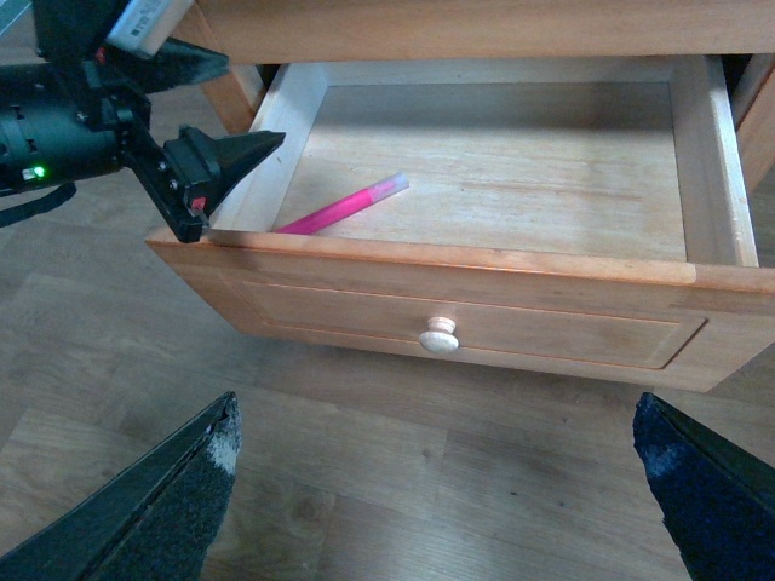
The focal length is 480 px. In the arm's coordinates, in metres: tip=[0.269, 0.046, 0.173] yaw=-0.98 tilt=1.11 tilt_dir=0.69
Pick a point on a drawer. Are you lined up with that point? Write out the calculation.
Drawer: at (715, 159)
Going straight down, the gripper lands at: (480, 570)
Offset right in the image ≈ 0.177 m
Offset up in the image ≈ 0.208 m
Image right, in the arm's axes = (cos(yaw), sin(yaw)) = (cos(-0.98), sin(-0.98)) = (0.557, -0.830)
Image up, in the arm's axes = (-sin(yaw), cos(yaw)) = (0.830, 0.557)
Move = offset right × image right + offset up × image up = 0.177 × (0.557, -0.830) + 0.208 × (0.830, 0.557) = (0.271, -0.031) m
New position = tip + move = (0.269, 0.046) + (0.271, -0.031) = (0.540, 0.015) m
Length of the move = √(0.271² + (-0.031)²) = 0.273 m
Lined up (within 0.02 m)? 0.273 ≥ 0.02, so no
